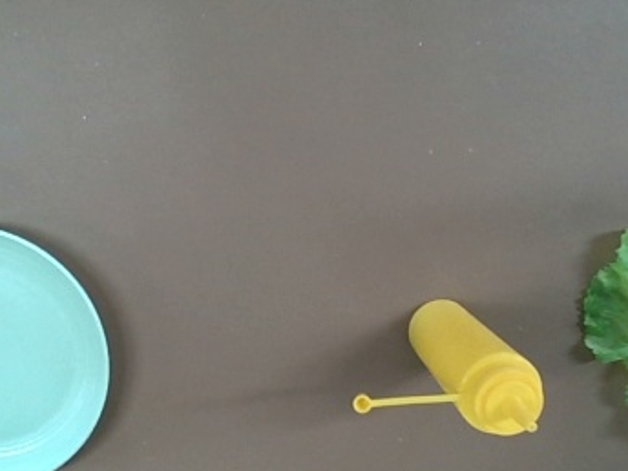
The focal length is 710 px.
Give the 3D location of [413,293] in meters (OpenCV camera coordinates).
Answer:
(0.073, 0.043, 0.525)

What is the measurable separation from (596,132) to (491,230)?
0.327 ft

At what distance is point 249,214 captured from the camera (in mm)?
508

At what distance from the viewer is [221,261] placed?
511 millimetres

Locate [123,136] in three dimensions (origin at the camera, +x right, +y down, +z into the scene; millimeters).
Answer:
(-134, -69, 494)

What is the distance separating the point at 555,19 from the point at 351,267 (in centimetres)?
22.2

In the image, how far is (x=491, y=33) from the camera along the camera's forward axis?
503mm

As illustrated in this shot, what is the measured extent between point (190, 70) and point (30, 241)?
0.551 feet

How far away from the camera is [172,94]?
0.492 metres

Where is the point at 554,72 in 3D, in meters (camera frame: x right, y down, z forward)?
(0.167, -0.113, 0.510)

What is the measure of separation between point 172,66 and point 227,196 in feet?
0.317

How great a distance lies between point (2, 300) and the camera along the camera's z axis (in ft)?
1.628

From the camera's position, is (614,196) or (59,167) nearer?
(59,167)

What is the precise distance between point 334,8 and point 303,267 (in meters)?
0.181

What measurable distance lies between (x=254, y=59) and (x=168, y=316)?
7.62 inches

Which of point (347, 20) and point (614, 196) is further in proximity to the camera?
point (614, 196)

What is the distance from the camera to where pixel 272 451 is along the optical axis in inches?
21.04

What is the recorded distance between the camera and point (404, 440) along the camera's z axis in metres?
0.541

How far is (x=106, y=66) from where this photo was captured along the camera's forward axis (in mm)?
487

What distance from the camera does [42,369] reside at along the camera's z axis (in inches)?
19.93
